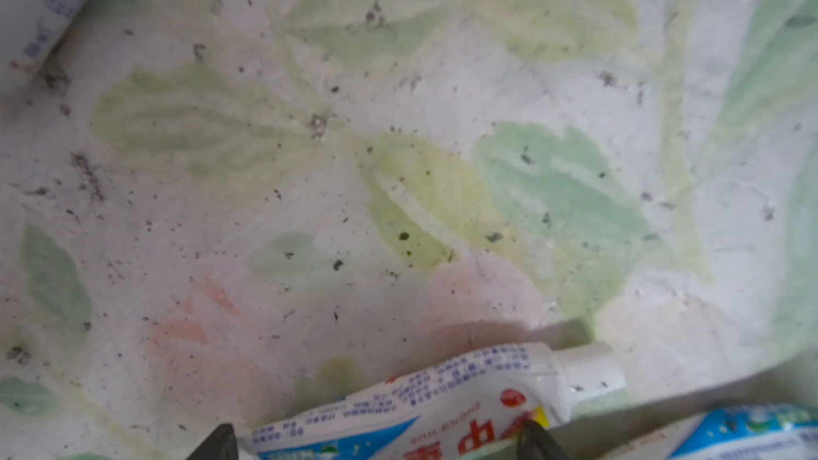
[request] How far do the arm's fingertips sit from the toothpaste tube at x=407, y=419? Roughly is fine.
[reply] 1 cm.
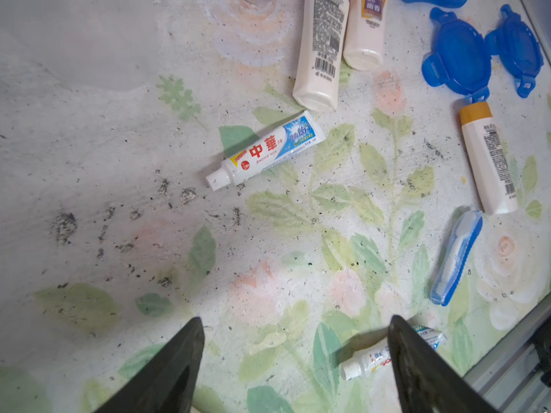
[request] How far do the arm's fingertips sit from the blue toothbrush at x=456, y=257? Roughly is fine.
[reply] 21 cm.
